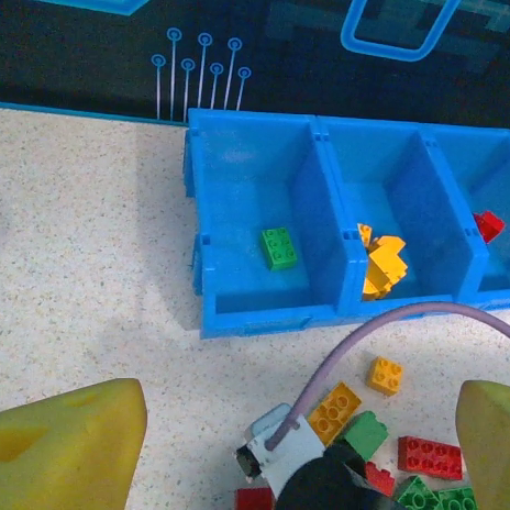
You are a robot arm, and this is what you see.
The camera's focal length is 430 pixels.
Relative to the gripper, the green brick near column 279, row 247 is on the left.
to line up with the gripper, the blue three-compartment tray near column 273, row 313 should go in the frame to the right.
